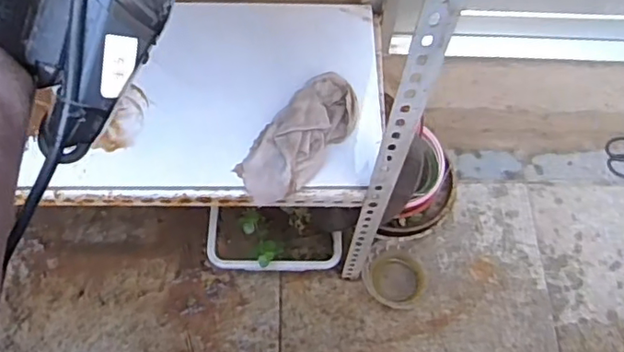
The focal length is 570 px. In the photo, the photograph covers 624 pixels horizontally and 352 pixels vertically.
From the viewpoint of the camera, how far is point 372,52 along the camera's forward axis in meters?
0.798

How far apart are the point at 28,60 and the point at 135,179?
52.5 cm

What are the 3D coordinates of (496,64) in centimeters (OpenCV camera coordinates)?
(34.8, -20.9, 107.3)

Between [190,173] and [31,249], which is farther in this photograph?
[31,249]

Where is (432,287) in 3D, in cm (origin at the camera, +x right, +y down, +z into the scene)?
(21.2, 19.6, 100.6)

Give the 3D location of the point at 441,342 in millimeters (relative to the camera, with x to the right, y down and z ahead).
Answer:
(220, 283, 971)

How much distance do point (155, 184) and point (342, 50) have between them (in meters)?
0.316

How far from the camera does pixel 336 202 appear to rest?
2.419ft

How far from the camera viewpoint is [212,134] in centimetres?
75.0

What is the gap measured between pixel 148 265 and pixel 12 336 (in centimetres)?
24.2

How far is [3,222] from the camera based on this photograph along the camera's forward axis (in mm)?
218

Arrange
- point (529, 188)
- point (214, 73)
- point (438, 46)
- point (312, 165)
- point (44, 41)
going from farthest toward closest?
1. point (529, 188)
2. point (214, 73)
3. point (312, 165)
4. point (438, 46)
5. point (44, 41)

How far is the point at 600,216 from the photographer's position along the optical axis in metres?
1.074

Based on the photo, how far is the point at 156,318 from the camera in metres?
0.969

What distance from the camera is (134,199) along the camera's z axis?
28.35 inches

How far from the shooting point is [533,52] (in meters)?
1.026

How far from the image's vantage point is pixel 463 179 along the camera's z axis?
111.5 centimetres

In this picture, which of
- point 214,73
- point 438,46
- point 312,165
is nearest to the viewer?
point 438,46

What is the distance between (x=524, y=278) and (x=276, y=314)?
44.5 centimetres

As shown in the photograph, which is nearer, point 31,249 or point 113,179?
point 113,179

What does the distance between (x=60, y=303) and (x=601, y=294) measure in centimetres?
94.8

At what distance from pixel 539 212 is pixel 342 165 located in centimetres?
53.0
